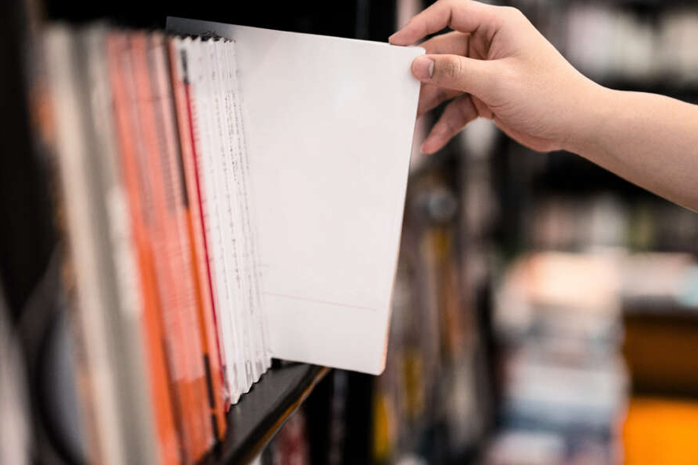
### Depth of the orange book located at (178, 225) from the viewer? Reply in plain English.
In camera coordinates, the orange book located at (178, 225) has a depth of 490 millimeters.

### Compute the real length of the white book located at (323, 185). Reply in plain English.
End to end, the white book located at (323, 185) spans about 220 millimeters.

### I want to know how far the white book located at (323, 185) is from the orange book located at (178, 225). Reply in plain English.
The real-world distance between the white book located at (323, 185) and the orange book located at (178, 225) is approximately 125 millimeters.

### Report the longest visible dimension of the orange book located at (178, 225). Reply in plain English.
The length of the orange book located at (178, 225) is about 230 millimeters.

